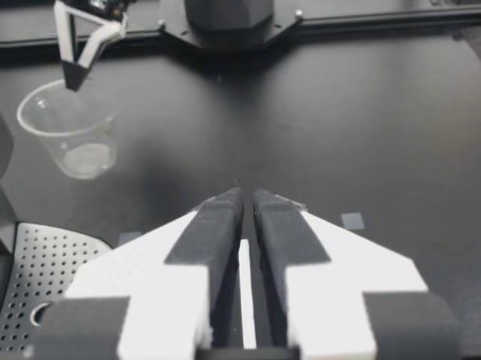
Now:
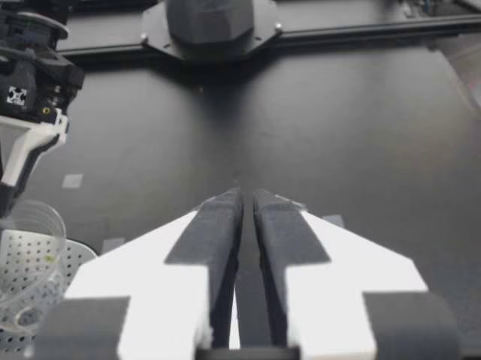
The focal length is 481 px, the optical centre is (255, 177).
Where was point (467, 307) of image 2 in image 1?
out of view
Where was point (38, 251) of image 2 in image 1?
[55, 245]
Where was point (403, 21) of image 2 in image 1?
[428, 9]
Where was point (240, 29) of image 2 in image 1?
[259, 16]
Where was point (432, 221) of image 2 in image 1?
[453, 222]
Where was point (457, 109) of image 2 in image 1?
out of view
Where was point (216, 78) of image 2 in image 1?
[234, 67]
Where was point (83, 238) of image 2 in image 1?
[99, 233]
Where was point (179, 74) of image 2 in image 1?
[197, 62]
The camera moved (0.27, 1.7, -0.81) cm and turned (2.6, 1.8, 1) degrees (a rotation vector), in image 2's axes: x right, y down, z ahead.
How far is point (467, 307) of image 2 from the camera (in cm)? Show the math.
Same point in image 1: out of view, so can't triangulate
Estimated depth ≈ 39.7 cm
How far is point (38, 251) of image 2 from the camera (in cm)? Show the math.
Same point in image 1: (55, 245)
Lens distortion: small
Without the rotation = (55, 245) rotated by (-2.6, -1.8, -1) degrees = (37, 272)
Disparity in y = 272 − 251 = 21 px
Pixels from centre = 272 − 177 = 95 px
Depth = (focal length × move down − pixels from centre × move ahead) ÷ disparity = (481 × 1.7 − 95 × (-0.81)) ÷ 21 = (817.7 − (-76.95)) ÷ 21 = 894.65 ÷ 21 = 42.6 cm
